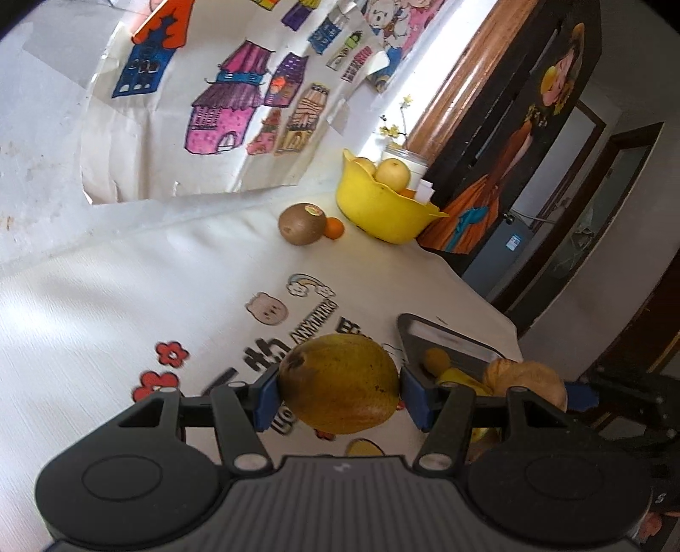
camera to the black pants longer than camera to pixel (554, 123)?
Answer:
I can't find the black pants in this picture.
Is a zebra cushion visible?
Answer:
No
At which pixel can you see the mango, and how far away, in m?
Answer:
(338, 389), 0.127 m
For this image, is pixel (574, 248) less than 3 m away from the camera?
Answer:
Yes
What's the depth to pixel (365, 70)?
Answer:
By my estimate, pixel (365, 70) is 0.378 m from the camera.
